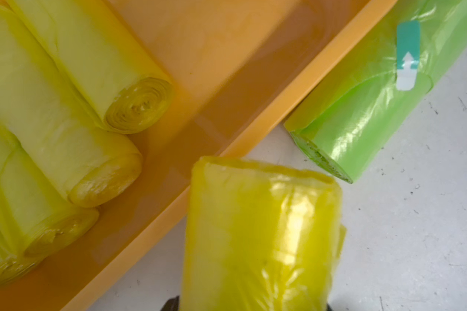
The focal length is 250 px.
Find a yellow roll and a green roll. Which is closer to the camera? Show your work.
Yellow roll: at (99, 54), depth ≈ 14.2 cm
Green roll: at (356, 108), depth ≈ 11.8 cm
Compare the depths: 11.8 < 14.2
Closer: green roll
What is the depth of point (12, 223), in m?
0.15
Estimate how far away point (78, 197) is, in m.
0.15
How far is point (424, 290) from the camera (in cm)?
15.5
